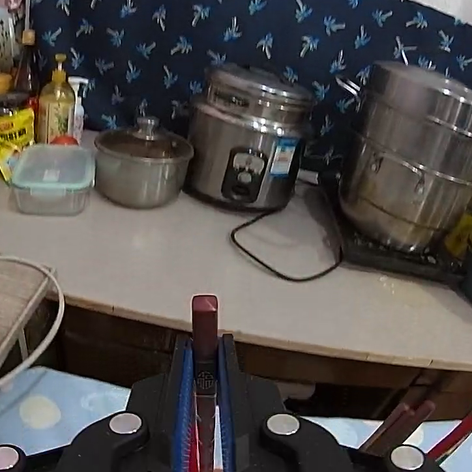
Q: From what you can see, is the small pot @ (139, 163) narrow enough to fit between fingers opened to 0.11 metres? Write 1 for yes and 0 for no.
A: 0
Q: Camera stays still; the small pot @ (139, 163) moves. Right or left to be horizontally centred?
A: Right
